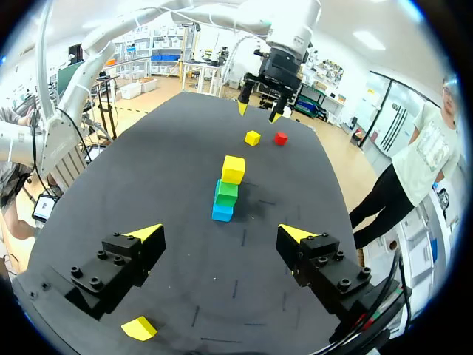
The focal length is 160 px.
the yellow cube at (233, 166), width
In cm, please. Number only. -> 3.3
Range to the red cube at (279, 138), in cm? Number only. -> 46.7
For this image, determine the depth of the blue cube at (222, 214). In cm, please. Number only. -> 24.5
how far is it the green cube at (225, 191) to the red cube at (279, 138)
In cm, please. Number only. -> 31.9
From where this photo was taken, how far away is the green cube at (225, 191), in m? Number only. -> 0.233
